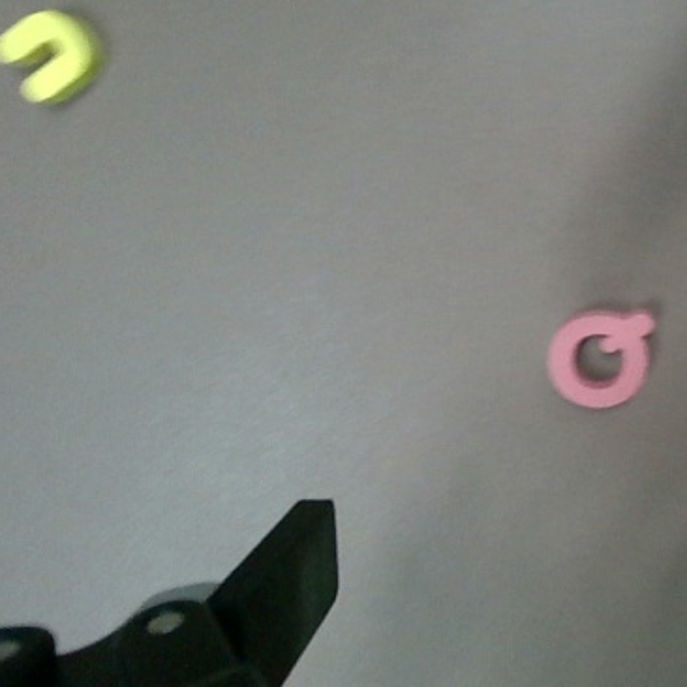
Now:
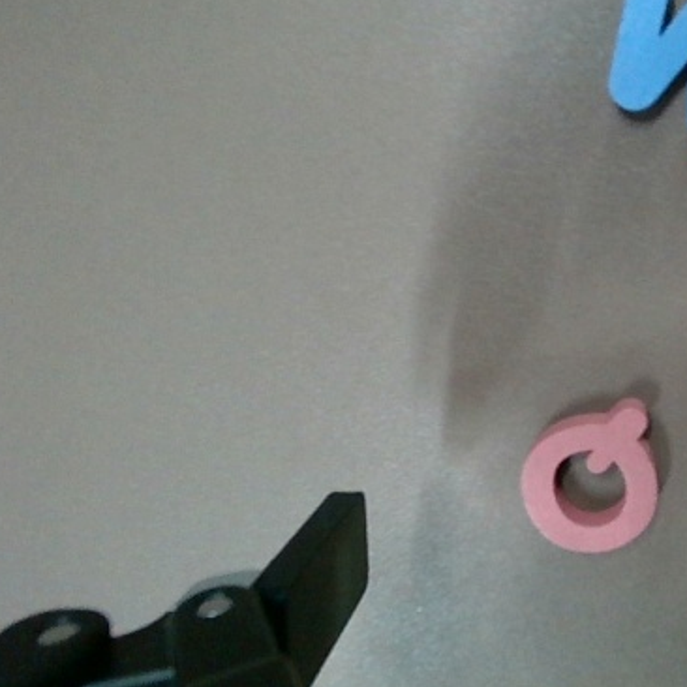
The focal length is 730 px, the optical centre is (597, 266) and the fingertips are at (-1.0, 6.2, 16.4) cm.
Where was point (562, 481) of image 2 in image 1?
[580, 352]
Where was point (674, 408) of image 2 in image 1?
[674, 324]
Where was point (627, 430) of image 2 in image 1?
[636, 329]
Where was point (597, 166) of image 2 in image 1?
[671, 146]
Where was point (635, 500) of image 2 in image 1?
[628, 376]
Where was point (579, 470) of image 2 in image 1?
[593, 347]
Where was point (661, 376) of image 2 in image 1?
[671, 299]
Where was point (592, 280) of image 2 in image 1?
[642, 221]
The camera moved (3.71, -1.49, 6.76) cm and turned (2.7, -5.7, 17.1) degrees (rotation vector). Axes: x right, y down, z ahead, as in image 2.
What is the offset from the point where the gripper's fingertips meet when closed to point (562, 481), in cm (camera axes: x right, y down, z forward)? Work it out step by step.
In image 1: (580, 352)
Lens distortion: small
Corrected for the turn = (580, 352) rotated by (-2.7, 5.7, -17.1) degrees = (683, 377)
Shift in x = 683 − 562 = 121 px
Pixels from centre = 683 − 597 = 86 px
Depth = (focal length × move right − pixels from centre × move ahead) / shift = (730 × 3.71 − 86 × 6.76) / 121 = (2708.3 − 581.36) / 121 = 2126.94 / 121 = 17.6 cm
Right of the camera = (x − centre x) × depth / focal length = (562 − 597) × 17.6 / 730 = -0.8 cm
Down from the camera = (y − centre y) × depth / focal length = (481 − 266) × 17.6 / 730 = 5.2 cm
Offset = (right, down, depth) − fingertips = (-0.8, 5.2, 17.6) − (-1.0, 6.2, 16.4) = (0.2, -1.0, 1.2) cm
Between the fingers? maybe
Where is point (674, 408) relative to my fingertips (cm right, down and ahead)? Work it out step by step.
In image 1: (674, 324)
Lens distortion: small
Corrected for the turn = (674, 324) rotated by (-2.7, 5.7, -17.1) degrees = (767, 323)
Shift in x = 767 − 674 = 93 px
Pixels from centre = 767 − 597 = 170 px
Depth = (focal length × move right − pixels from centre × move ahead) / shift = (730 × 3.71 − 170 × 6.76) / 93 = (2708.3 − 1149.2) / 93 = 1559.1 / 93 = 16.8 cm
Right of the camera = (x − centre x) × depth / focal length = (674 − 597) × 16.8 / 730 = 1.8 cm
Down from the camera = (y − centre y) × depth / focal length = (408 − 266) × 16.8 / 730 = 3.3 cm
Offset = (right, down, depth) − fingertips = (1.8, 3.3, 16.8) − (-1.0, 6.2, 16.4) = (2.8, -2.9, 0.4) cm
Between the fingers? no
